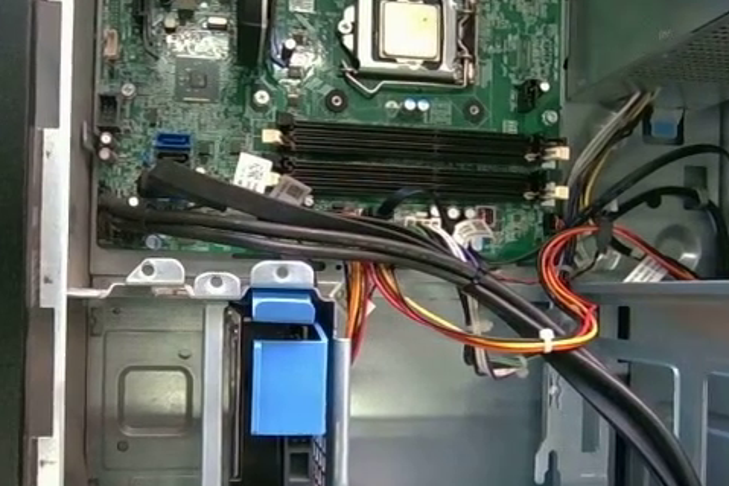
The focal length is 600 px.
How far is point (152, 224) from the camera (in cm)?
25.5
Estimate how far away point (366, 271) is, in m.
0.256
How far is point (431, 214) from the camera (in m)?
0.301
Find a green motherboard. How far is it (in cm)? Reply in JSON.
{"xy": [174, 76], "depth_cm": 29.9}
